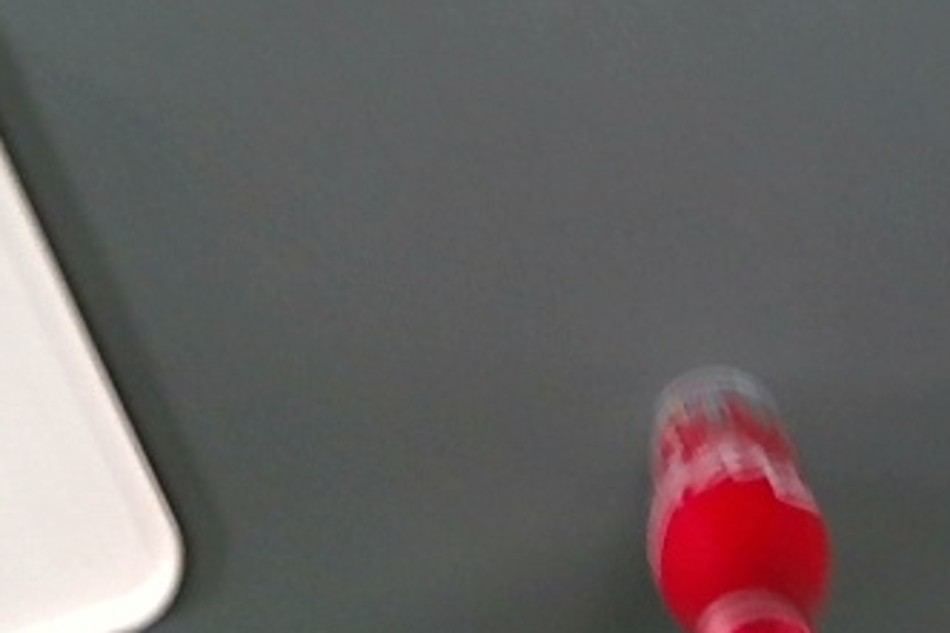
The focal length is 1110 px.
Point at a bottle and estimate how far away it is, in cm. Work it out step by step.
Location: (739, 551)
Edge pixels: (650, 558), (828, 558)
Span in pixels = 828 - 650 = 178 px
Actual span ≈ 5.0 cm
Distance from the camera = focal length · actual span / span in pixels = 1110 · 5.0 / 178 = 31.2 cm
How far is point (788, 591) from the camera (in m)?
0.285
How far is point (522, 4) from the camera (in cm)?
39.6
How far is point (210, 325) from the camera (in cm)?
41.8
